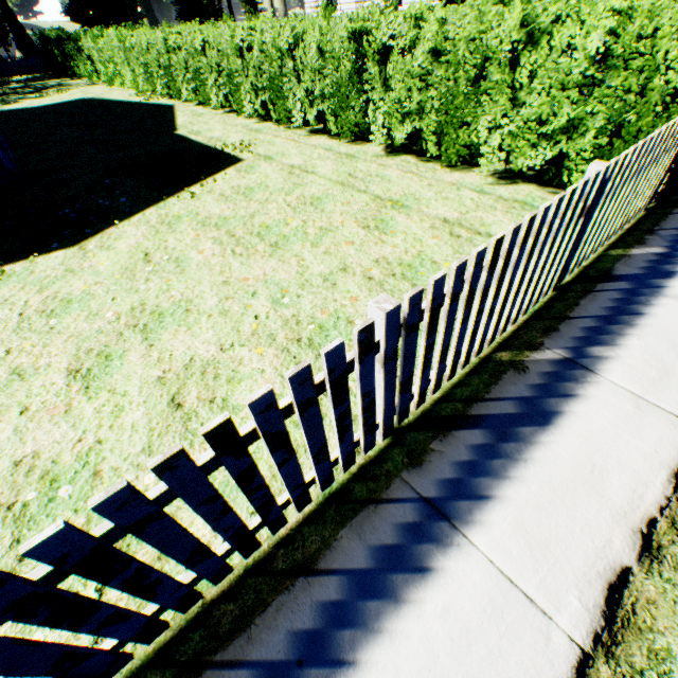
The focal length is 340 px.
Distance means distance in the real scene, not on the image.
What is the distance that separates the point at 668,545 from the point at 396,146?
26.4 feet

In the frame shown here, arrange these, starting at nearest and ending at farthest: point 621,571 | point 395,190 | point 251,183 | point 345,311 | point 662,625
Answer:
point 662,625 → point 621,571 → point 345,311 → point 395,190 → point 251,183

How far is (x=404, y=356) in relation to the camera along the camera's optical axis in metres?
2.05

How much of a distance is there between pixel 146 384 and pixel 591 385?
3846mm

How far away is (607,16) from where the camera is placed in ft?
12.9

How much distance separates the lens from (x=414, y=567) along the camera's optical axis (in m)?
1.92

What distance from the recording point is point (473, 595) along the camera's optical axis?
5.93ft

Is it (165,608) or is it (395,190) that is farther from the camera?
(395,190)

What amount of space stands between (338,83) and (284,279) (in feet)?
18.2

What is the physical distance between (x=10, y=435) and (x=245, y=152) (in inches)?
305

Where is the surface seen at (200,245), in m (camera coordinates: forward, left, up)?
(5.09, 2.07, 1.41)

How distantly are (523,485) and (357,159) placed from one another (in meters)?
7.06

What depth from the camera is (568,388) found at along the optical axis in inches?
105

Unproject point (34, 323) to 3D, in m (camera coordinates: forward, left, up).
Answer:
(4.02, 3.61, 0.18)

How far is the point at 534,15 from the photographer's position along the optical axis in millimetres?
4477

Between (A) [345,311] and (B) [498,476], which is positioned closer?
(B) [498,476]

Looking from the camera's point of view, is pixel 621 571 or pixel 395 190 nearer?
pixel 621 571

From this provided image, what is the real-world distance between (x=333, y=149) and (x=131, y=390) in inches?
278

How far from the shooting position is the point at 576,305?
132 inches

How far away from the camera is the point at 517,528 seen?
6.61 ft

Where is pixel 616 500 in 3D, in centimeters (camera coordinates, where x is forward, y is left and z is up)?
(208, -170, -99)

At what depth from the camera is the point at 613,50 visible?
396 centimetres

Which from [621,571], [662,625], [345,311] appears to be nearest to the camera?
[662,625]
